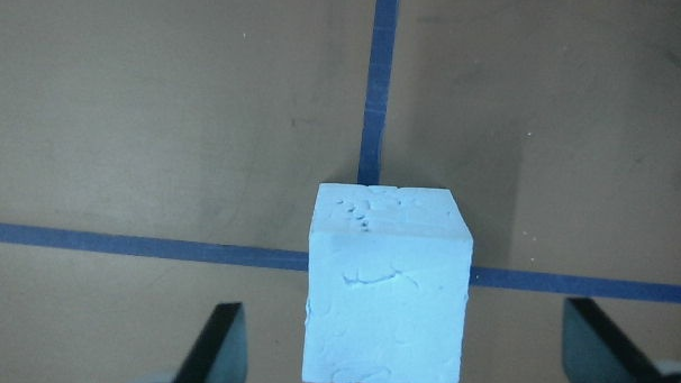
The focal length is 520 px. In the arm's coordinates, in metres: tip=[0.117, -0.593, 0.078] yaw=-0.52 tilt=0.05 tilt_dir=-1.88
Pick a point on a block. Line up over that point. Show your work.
Block: pixel (390, 247)
Spot straight below the gripper: (393, 270)
Offset right in the picture ≈ -0.001 m
Offset up in the picture ≈ 0.008 m
Picture right, in the arm's axes = (cos(yaw), sin(yaw)) = (cos(-0.52), sin(-0.52)) = (0.868, -0.497)
Picture up, in the arm's axes = (-sin(yaw), cos(yaw)) = (0.497, 0.868)
Move = offset right × picture right + offset up × picture up = -0.001 × (0.868, -0.497) + 0.008 × (0.497, 0.868) = (0.003, 0.007) m
New position = tip + move = (0.117, -0.593) + (0.003, 0.007) = (0.120, -0.586) m
Length of the move = √(0.003² + 0.007²) = 0.008 m
Already lined up (within 0.02 m)? 0.008 < 0.02, so yes
